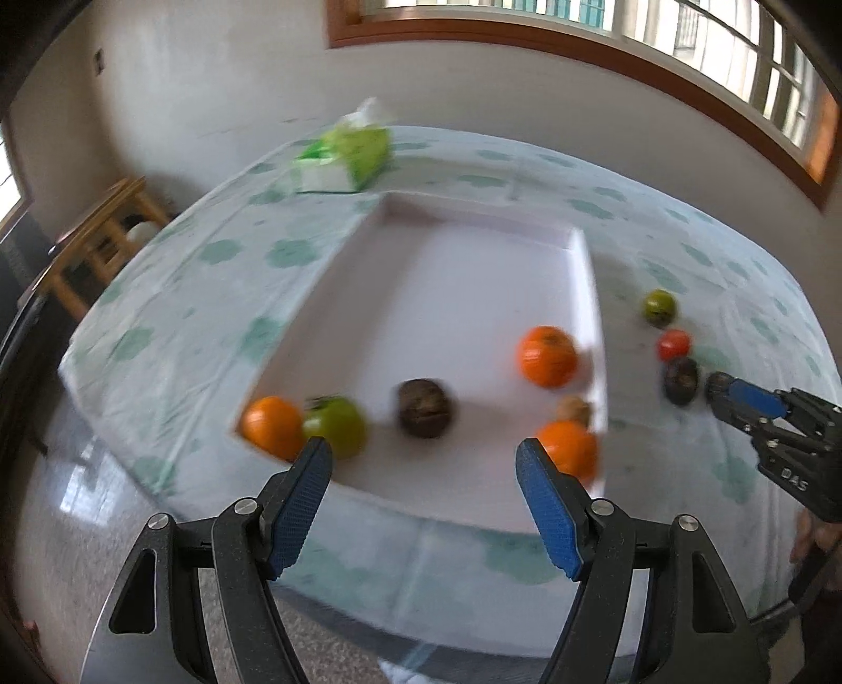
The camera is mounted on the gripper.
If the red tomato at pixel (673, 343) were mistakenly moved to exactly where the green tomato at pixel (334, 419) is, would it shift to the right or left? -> Left
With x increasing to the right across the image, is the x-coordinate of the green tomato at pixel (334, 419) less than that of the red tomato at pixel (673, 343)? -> Yes
